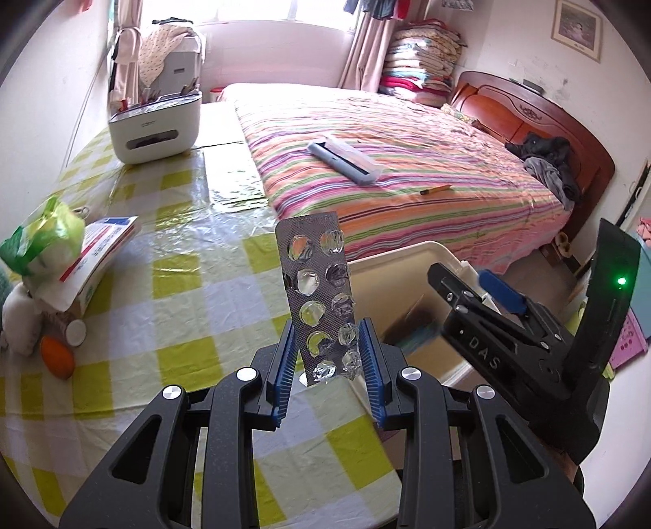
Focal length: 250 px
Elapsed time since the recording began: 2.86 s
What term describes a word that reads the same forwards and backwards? A palindrome
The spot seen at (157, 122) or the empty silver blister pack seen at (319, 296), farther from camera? Farther: the spot seen at (157, 122)
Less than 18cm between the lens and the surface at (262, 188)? No
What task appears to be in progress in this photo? The gripper appears to be disposing of a used pill pack in a bin.
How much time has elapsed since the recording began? The elapsed time since the recording began is 2.86 s.
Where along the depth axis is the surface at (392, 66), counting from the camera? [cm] Approximately 200.0cm.
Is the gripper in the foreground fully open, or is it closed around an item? Closed around an item
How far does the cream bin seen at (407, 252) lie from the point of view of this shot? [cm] Around 30.9cm.
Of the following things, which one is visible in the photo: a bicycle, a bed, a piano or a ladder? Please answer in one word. Bed
